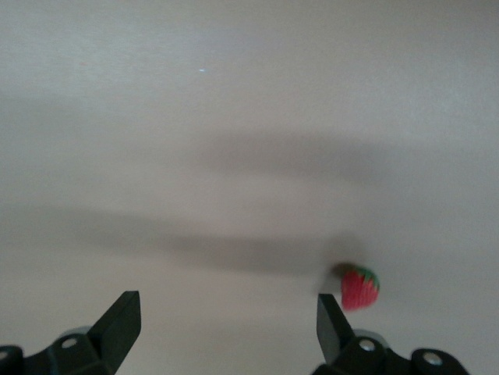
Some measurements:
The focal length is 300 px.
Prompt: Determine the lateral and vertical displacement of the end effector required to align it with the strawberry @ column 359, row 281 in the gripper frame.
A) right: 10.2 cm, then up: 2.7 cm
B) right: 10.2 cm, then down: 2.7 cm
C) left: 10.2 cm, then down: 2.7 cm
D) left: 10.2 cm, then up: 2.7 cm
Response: B)

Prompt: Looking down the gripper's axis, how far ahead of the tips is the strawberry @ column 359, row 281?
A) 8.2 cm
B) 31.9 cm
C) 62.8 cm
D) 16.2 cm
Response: A)

